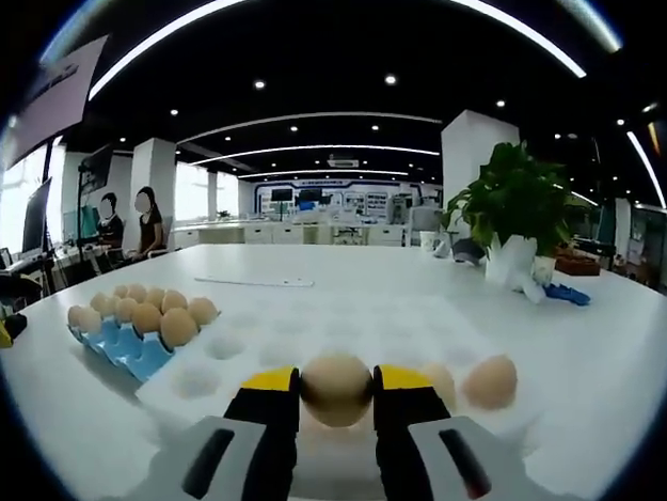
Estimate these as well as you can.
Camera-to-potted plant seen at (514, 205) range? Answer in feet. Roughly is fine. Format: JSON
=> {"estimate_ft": 1}
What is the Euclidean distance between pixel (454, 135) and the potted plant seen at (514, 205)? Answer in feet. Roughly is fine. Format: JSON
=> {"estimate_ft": 12}
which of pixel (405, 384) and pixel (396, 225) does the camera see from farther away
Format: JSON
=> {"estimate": "pixel (396, 225)"}
